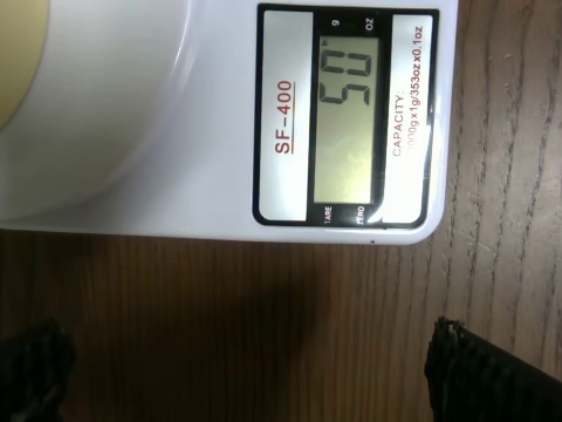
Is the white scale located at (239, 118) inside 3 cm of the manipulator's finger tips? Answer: no
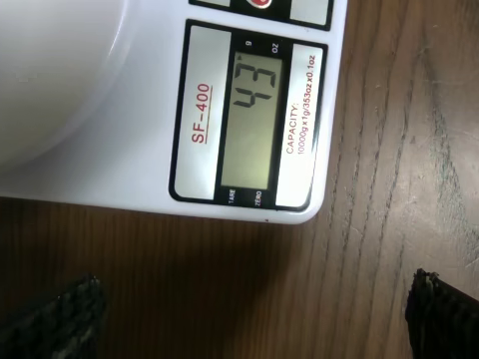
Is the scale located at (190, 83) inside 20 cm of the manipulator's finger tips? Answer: yes
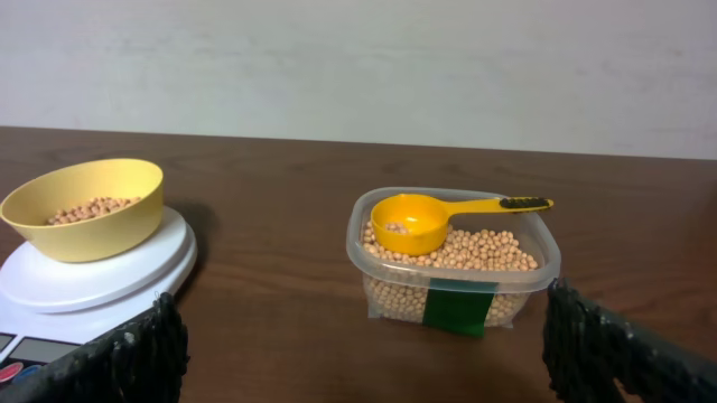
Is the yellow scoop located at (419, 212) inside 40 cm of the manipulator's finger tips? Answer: yes
